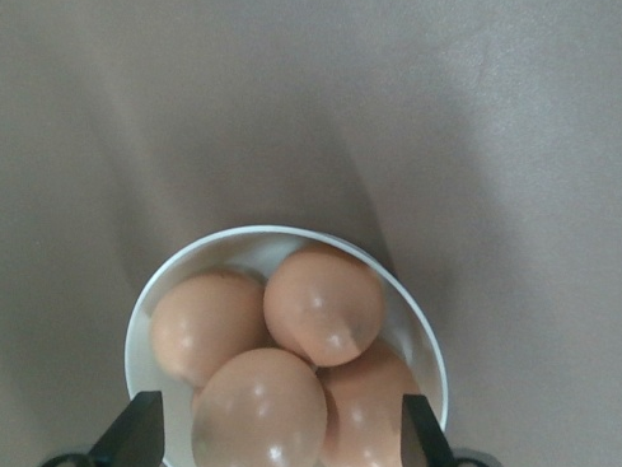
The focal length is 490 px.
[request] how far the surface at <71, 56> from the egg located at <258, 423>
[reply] 16.8 centimetres
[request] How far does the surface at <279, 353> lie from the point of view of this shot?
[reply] 15.9 centimetres
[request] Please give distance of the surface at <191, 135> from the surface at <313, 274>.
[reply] 8.6 centimetres
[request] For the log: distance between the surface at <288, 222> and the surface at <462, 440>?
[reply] 12.3 centimetres
